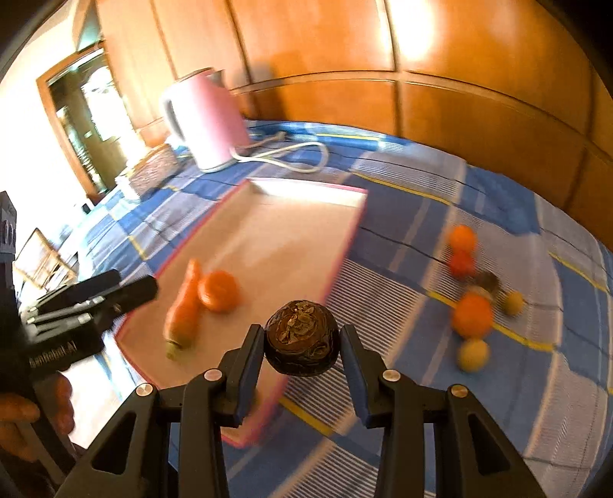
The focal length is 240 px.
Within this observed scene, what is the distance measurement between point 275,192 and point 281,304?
188 millimetres

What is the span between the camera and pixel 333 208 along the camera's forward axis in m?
0.300

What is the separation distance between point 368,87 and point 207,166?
0.389 m

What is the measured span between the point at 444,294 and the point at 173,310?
0.266 metres

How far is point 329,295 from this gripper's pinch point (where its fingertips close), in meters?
0.099

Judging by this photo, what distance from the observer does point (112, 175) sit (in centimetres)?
270.0

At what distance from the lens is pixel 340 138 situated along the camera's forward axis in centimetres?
45.5

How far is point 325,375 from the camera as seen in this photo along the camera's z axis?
0.173 metres

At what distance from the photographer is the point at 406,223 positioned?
0.268m

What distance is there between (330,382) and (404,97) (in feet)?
1.533

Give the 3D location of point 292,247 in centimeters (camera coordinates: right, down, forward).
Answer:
(-1.0, -2.2, 26.8)

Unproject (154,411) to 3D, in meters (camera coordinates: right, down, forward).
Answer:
(-0.048, 0.047, 0.055)

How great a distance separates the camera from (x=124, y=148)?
256.9 centimetres

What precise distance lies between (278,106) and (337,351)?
58.7 cm

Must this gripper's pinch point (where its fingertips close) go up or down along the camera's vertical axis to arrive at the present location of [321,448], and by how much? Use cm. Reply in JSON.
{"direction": "down", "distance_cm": 9.5}

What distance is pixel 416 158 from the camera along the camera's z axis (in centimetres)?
35.3

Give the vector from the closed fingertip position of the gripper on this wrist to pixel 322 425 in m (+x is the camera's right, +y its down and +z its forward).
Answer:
(0.015, 0.081, 0.017)

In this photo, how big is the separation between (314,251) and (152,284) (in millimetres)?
170

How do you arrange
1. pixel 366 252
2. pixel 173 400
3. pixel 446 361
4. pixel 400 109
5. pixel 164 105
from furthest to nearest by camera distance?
pixel 164 105, pixel 400 109, pixel 366 252, pixel 446 361, pixel 173 400

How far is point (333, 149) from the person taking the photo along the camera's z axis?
418 millimetres

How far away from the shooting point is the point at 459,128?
0.976ft

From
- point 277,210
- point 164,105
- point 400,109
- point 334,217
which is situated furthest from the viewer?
point 164,105

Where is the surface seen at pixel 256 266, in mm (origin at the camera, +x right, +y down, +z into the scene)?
(-50, -1, 259)

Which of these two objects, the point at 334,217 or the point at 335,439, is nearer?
the point at 335,439

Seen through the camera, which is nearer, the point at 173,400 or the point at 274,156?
the point at 173,400

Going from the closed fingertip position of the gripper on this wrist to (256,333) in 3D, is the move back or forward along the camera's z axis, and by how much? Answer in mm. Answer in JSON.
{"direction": "back", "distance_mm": 22}

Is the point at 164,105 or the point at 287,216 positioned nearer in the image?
the point at 287,216
